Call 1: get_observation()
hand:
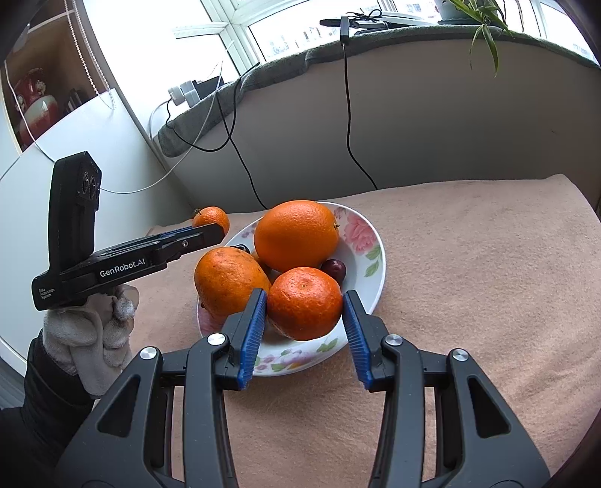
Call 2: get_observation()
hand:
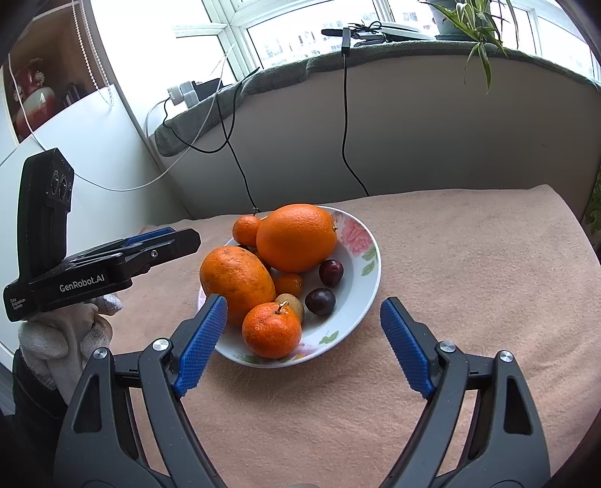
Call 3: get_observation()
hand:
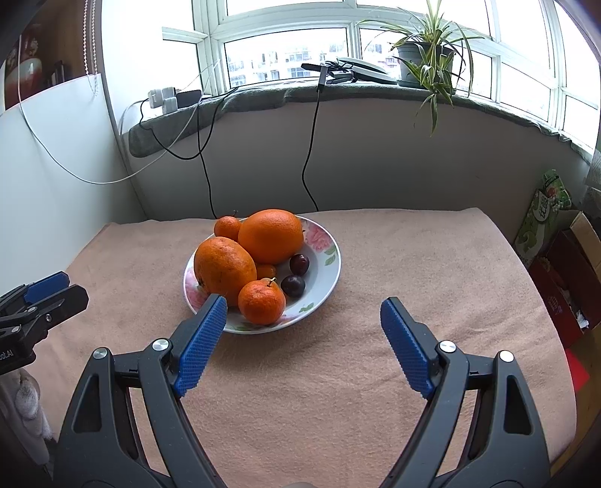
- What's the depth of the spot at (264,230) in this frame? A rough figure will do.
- 24 centimeters
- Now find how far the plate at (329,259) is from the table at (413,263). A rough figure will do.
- 11 centimeters
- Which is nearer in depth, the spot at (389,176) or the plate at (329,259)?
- The plate at (329,259)
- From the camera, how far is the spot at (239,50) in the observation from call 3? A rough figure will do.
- 89 centimeters
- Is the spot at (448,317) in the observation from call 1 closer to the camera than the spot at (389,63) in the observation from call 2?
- Yes
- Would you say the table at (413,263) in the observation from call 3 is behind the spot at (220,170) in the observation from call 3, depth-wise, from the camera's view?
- No
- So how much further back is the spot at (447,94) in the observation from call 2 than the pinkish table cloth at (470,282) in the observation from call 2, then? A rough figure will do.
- 10 centimeters
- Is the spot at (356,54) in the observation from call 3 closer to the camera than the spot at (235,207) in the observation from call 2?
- No
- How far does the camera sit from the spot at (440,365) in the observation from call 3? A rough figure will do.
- 6 centimeters
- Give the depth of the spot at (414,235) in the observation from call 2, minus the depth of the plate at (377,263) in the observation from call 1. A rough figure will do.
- 6 centimeters
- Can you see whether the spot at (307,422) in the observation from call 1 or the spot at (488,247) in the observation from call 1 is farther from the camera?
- The spot at (488,247) in the observation from call 1
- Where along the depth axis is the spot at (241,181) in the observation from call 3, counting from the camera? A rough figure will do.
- 48 centimeters
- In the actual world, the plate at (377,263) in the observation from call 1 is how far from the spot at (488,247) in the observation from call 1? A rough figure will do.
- 11 centimeters
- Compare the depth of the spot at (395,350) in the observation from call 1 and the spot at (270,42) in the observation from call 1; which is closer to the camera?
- The spot at (395,350) in the observation from call 1
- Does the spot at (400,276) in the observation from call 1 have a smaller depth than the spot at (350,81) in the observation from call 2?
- Yes
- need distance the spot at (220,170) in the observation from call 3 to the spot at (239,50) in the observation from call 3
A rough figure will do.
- 94 centimeters
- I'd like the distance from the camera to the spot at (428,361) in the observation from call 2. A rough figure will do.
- 6 centimeters
